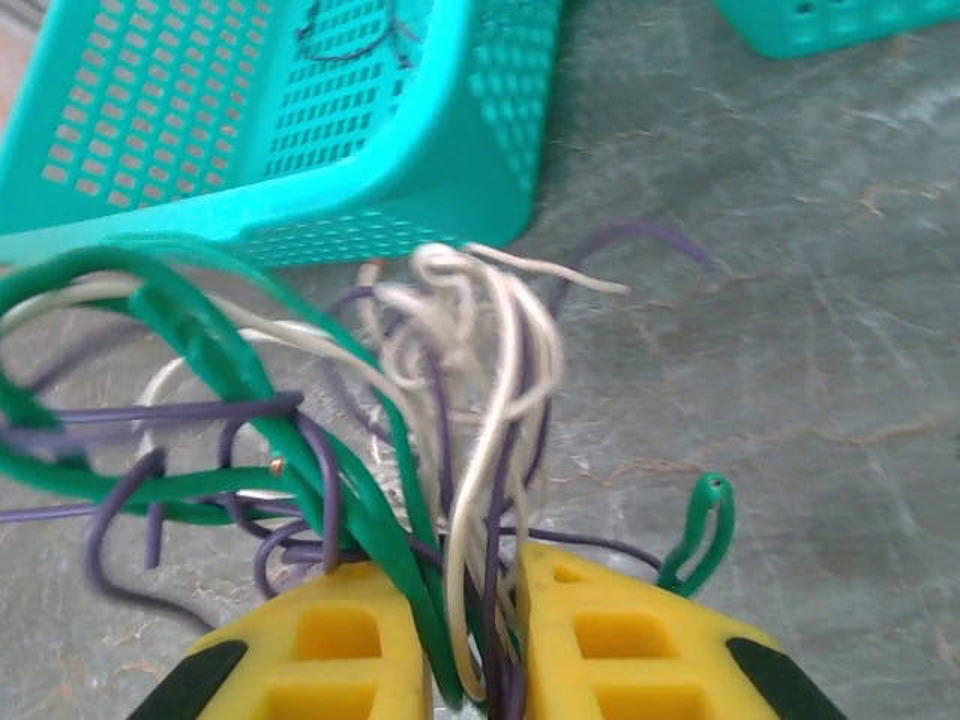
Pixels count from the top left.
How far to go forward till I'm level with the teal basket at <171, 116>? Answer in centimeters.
About 26.8 cm along the axis.
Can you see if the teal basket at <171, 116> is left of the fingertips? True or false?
true
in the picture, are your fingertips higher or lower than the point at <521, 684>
The fingertips are higher in the picture.
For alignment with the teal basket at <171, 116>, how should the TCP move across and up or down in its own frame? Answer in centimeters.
Go 16.9 cm to the left and 5.1 cm up.
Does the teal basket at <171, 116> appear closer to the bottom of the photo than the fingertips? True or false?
False.
